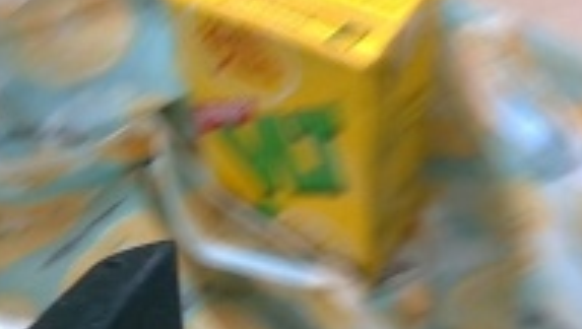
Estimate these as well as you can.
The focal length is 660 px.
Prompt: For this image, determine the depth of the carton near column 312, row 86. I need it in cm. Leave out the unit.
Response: 17.5

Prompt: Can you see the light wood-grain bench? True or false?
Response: false

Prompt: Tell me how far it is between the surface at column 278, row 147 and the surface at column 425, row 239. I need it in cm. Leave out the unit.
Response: 7.4

